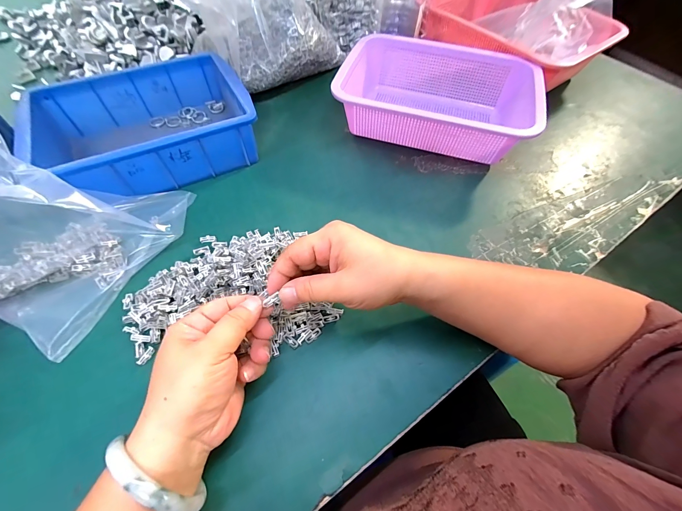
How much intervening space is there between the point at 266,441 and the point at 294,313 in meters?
0.105

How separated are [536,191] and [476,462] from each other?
33.6cm

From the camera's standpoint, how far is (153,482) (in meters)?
0.164

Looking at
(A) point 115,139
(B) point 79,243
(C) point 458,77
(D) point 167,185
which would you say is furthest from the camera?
(C) point 458,77

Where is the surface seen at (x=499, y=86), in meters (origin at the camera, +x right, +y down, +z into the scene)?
(0.241, -0.257, 0.451)

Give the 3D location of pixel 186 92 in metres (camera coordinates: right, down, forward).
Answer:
(-0.230, -0.243, 0.443)

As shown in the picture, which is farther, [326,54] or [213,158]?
[326,54]

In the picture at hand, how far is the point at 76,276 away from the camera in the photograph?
309 millimetres

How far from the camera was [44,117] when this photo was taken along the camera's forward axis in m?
0.368

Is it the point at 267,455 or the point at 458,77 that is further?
the point at 458,77

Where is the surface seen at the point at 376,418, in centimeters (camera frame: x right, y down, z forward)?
(3.0, 13.6, 24.8)

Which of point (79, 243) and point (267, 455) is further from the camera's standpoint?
point (79, 243)

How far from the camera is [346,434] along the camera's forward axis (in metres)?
0.240

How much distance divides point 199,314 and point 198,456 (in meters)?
0.091

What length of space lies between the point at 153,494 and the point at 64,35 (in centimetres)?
72.9

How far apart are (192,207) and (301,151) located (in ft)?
0.549

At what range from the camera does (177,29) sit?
500mm

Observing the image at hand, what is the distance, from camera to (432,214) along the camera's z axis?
1.204 feet

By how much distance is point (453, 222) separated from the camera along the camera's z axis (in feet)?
1.186

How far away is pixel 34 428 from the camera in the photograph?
9.43 inches

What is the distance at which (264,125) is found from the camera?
0.454 metres

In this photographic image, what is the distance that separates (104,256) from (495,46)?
0.597m

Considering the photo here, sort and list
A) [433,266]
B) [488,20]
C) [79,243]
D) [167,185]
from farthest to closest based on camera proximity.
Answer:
[488,20] → [167,185] → [79,243] → [433,266]
